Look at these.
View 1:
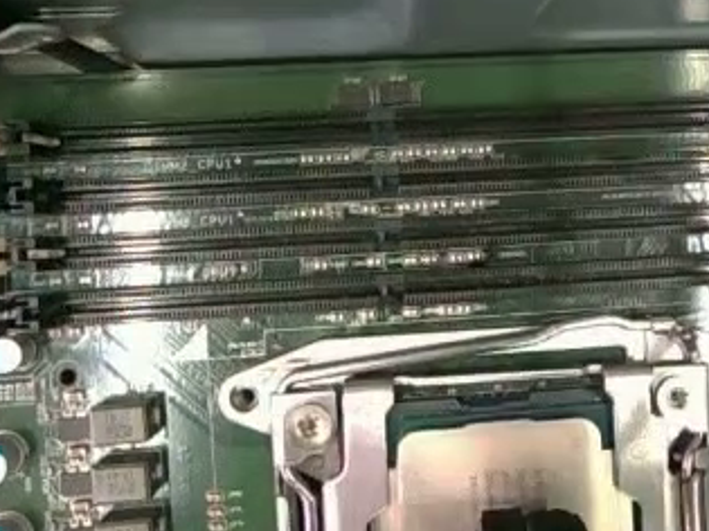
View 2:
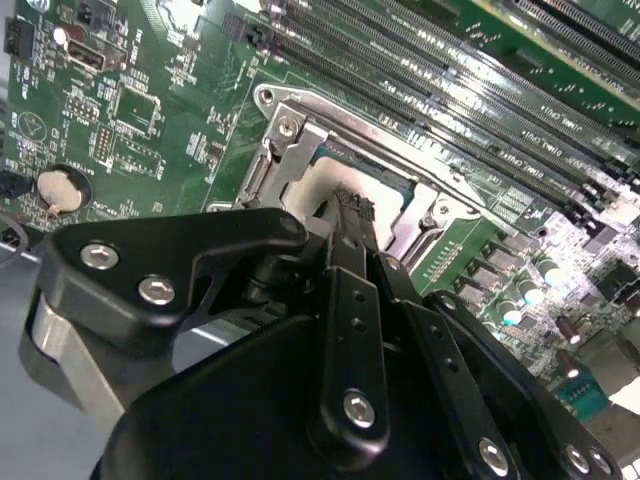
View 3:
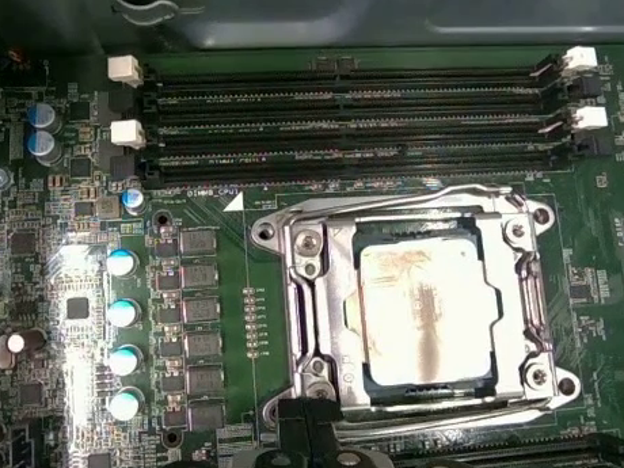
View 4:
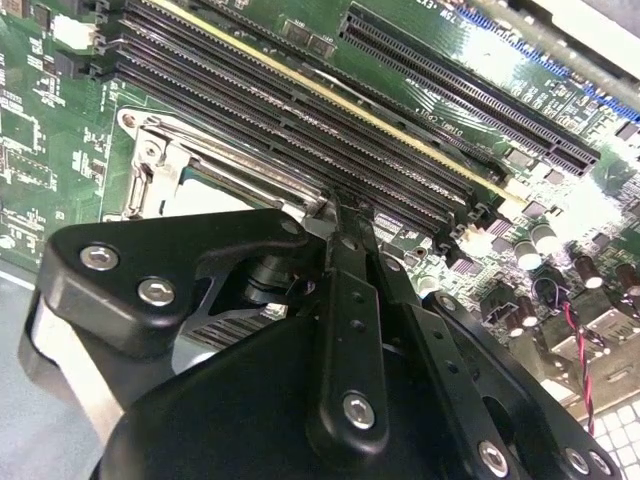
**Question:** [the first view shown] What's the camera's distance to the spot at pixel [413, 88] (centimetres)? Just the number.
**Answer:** 17.0

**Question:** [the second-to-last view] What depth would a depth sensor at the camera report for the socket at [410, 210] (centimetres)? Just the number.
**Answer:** 17.9

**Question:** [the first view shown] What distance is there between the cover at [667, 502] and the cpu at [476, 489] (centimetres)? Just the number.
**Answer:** 3.7

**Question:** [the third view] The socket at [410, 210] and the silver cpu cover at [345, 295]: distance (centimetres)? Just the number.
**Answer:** 3.6

